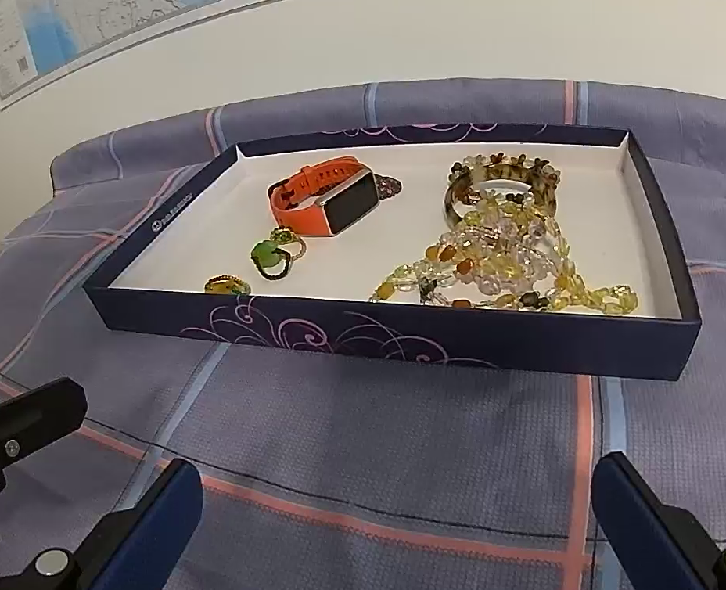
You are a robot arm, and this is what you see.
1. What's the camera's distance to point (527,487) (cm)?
Around 13.8 cm
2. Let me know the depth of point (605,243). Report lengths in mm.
Around 226 mm
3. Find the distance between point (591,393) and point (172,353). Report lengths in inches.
Around 7.6 in
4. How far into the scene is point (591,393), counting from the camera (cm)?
Around 16.0 cm
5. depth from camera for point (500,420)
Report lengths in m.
Around 0.161 m
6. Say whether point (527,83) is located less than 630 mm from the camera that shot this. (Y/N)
Y
